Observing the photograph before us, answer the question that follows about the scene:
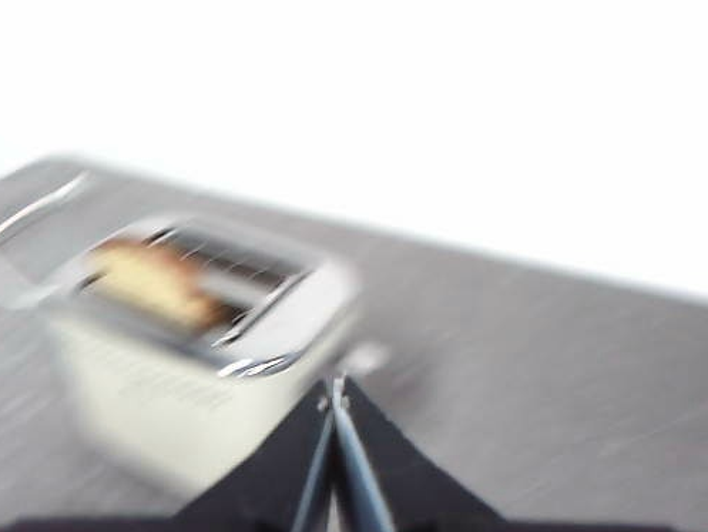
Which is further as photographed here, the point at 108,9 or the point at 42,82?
the point at 42,82

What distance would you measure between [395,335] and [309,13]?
0.421 m

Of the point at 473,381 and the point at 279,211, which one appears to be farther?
the point at 279,211

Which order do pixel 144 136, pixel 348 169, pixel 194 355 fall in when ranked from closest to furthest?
pixel 194 355 < pixel 348 169 < pixel 144 136

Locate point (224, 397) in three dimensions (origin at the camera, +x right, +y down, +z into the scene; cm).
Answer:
(-9.2, 9.3, 45.1)

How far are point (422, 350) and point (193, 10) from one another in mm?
565

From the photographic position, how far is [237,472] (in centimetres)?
8.9

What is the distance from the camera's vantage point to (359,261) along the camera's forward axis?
2.837ft

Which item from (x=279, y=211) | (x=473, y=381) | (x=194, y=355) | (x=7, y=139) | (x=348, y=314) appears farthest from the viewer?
(x=7, y=139)

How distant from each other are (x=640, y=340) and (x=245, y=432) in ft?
1.535

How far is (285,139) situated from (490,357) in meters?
0.442

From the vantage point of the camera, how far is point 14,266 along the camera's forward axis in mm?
877

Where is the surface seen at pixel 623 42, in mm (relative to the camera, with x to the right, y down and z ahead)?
(280, -233, 683)

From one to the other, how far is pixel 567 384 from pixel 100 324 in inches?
17.88

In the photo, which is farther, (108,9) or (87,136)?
(87,136)

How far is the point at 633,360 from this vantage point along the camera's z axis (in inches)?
27.20

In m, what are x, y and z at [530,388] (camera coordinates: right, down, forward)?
(0.179, 0.125, 0.659)

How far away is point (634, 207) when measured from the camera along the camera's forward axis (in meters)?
0.758

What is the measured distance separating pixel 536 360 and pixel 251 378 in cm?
36.8

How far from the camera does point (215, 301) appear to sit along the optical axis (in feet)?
1.626

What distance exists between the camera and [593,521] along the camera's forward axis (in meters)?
0.533

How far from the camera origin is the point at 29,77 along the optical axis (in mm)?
1090

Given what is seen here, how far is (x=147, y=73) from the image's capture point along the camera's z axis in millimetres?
981
